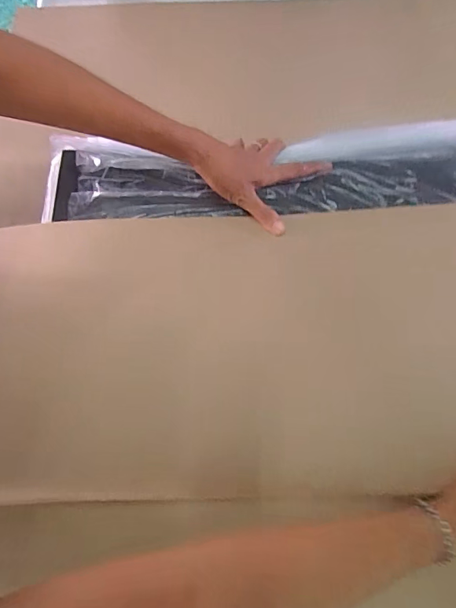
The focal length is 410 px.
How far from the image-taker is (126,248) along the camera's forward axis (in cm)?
46.9

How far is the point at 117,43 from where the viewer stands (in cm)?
63.2

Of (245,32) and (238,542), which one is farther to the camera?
(245,32)

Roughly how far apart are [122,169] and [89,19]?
0.34 metres

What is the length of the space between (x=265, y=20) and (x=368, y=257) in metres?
0.44

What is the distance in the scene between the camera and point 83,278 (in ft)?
1.53

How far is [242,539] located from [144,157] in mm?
399

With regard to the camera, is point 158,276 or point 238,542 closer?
point 238,542

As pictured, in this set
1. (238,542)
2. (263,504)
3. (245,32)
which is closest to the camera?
(238,542)

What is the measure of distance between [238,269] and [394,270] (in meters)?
0.17

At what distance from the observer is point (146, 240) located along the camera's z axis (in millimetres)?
469

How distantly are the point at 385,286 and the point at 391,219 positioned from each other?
0.243 feet

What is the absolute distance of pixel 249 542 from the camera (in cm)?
32.7

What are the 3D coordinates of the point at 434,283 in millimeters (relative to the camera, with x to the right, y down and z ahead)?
(221, -26, 465)

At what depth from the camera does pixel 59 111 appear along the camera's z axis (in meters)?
0.34

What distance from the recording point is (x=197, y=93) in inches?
26.38

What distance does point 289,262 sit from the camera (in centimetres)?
47.8

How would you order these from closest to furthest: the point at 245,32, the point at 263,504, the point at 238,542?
the point at 238,542 < the point at 263,504 < the point at 245,32

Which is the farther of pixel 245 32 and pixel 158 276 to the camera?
pixel 245 32

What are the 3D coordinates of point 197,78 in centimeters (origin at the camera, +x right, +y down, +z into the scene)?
(-5.2, -37.4, 66.0)

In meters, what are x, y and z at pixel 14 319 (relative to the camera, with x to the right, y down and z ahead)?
(-0.239, 0.015, 0.447)

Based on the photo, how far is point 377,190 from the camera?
18.79 inches

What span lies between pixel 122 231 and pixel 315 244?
0.22 meters
